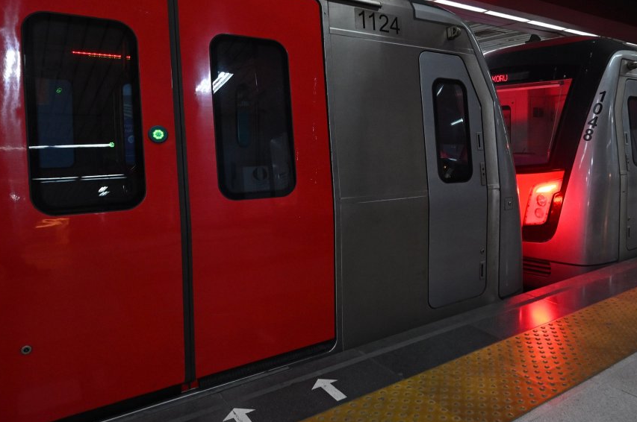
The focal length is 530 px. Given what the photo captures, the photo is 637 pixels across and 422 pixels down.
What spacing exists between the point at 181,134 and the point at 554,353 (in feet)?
8.32

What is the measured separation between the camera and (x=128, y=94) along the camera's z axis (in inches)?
104

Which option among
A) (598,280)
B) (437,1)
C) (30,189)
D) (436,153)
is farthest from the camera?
(437,1)

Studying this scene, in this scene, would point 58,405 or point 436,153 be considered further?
point 436,153

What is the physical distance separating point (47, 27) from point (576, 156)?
473 cm

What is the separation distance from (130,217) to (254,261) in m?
0.66

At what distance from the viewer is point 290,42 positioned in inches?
119

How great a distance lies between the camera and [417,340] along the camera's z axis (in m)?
3.47

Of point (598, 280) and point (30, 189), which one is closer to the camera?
point (30, 189)

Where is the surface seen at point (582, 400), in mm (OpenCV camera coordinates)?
(1374, 983, 2650)

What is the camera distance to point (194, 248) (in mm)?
2787

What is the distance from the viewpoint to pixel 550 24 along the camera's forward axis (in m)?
9.62

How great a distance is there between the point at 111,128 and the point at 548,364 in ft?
8.83

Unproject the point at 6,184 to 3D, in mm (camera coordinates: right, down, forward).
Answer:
(-1238, -123, 2398)

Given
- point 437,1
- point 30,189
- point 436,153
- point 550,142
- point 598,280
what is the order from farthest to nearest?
point 437,1 > point 550,142 > point 598,280 > point 436,153 > point 30,189

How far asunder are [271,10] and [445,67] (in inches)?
54.3

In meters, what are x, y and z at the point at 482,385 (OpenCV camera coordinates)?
(0.91, 0.95, 2.86)

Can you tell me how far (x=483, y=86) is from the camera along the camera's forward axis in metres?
3.87

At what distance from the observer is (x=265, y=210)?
9.75 feet

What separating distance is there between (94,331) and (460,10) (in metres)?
8.11

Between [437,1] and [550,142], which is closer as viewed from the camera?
[550,142]

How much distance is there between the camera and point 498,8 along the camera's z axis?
8.17 meters

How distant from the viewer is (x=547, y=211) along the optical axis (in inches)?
213
